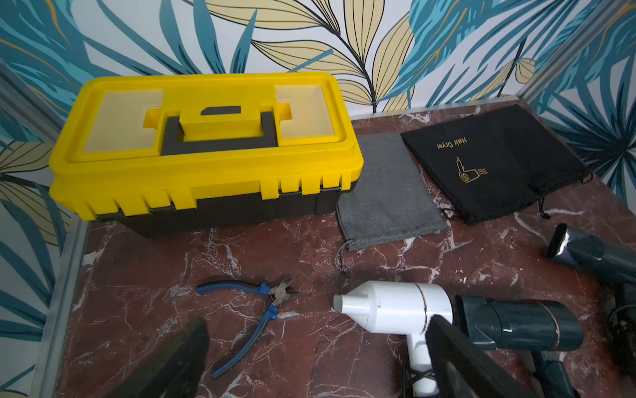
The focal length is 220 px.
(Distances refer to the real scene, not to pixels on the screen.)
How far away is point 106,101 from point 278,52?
277mm

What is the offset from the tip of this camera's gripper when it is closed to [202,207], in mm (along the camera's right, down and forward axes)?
(-149, -39, 193)

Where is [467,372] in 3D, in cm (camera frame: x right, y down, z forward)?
(4.8, 5.2, 7.1)

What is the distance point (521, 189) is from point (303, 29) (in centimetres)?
55.1

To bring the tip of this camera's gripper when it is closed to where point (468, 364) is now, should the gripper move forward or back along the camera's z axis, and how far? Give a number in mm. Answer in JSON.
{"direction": "back", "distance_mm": 26}

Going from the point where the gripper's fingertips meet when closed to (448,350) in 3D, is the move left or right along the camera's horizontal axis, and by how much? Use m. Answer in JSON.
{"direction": "right", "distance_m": 0.047}

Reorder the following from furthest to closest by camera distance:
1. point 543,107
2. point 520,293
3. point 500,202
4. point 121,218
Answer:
point 543,107, point 500,202, point 520,293, point 121,218

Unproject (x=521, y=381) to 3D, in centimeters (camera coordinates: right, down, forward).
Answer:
(31.0, 26.0, 33.6)

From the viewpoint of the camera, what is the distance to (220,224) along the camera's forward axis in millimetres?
376

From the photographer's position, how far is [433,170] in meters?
0.492

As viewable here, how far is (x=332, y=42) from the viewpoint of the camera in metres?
0.431

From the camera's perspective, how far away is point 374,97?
0.570 meters

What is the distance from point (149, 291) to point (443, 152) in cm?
63.2

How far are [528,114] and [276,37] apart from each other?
27.36 inches

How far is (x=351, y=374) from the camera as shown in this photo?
1.042 ft

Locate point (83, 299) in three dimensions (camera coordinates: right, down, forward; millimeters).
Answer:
(-342, 139, 325)

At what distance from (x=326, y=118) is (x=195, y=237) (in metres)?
0.288

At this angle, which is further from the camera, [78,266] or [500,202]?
[500,202]

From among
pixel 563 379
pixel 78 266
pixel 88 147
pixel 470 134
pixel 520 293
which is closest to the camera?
pixel 88 147

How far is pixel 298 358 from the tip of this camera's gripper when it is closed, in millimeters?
280

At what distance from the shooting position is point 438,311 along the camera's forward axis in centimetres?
30.6

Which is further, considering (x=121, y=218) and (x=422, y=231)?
(x=422, y=231)

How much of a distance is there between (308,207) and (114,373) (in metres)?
0.334

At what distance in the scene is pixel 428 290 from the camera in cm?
32.2

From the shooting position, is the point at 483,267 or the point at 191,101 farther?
the point at 483,267

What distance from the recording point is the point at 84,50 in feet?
1.103

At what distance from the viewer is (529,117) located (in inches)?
24.08
